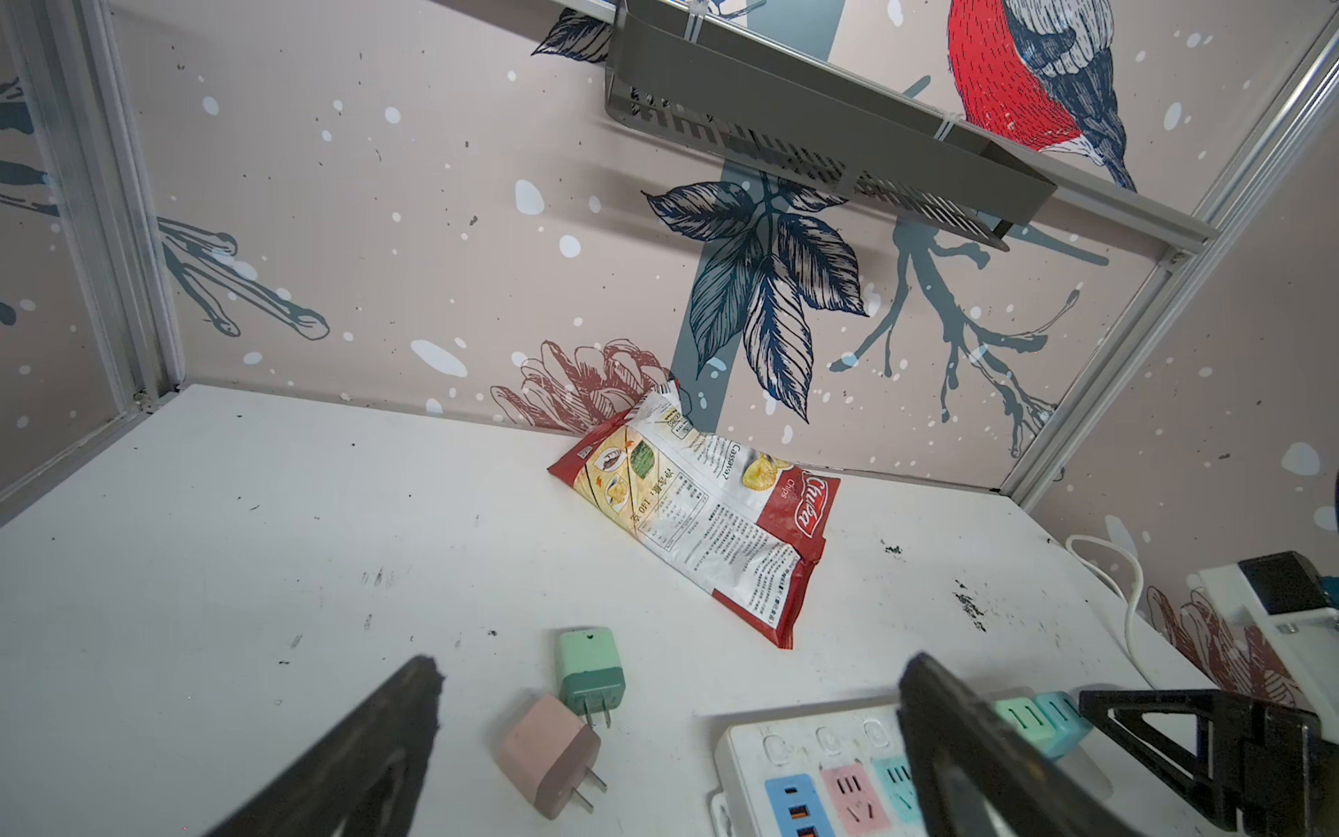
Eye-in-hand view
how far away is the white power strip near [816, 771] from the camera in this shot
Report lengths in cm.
About 30.0 centimetres.
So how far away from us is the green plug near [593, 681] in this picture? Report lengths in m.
Roughly 0.311 metres.
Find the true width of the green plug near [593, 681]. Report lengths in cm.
Something like 4.3 centimetres.
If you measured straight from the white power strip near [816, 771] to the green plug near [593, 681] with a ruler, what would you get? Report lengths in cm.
Close to 15.2 centimetres.
